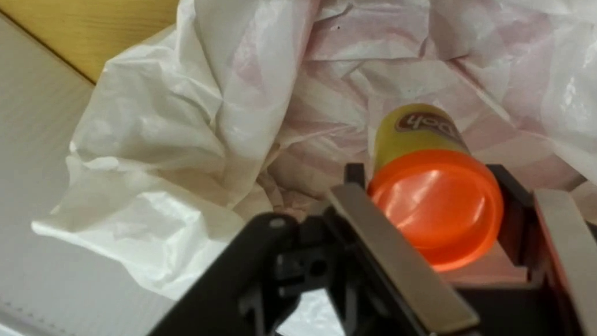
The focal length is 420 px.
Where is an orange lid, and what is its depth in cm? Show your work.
Location: (435, 192)
Opposite edges: (403, 156), (488, 249)
Size in pixels = √((488 - 403)² + (249 - 156)²) = 126 px
Actual size ≈ 4.4 cm
Distance = focal length × actual size / size in pixels = 420 × 4.4 / 126 = 14.7 cm
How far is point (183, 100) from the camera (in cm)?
24.7
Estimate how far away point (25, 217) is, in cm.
23.8
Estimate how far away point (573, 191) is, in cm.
26.6
